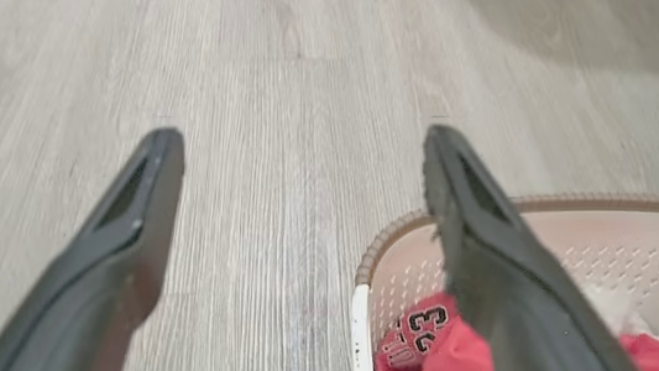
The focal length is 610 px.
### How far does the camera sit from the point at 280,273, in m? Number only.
0.585

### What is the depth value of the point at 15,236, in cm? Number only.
60.6

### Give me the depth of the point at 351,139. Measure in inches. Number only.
26.8

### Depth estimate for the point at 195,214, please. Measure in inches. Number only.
24.4

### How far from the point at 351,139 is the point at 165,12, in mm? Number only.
337

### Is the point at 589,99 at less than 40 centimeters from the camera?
Nope

